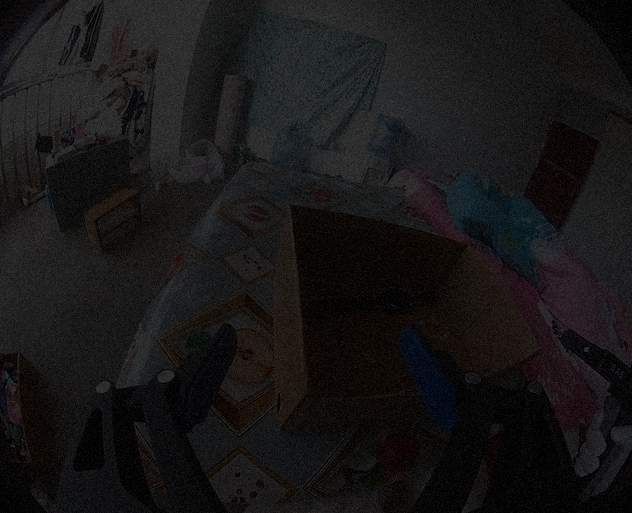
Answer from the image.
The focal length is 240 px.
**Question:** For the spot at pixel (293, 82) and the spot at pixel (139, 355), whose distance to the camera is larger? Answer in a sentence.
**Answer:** That's the spot at pixel (293, 82).

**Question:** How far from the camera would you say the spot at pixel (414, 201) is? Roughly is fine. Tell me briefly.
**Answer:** 720 mm or so.

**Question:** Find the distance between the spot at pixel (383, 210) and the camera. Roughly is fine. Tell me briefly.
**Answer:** About 582 mm from the camera.

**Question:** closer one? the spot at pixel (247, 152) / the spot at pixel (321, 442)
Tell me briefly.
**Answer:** Should be the spot at pixel (321, 442).

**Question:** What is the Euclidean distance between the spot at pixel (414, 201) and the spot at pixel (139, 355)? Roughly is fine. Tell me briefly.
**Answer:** Best guess: 786 mm.

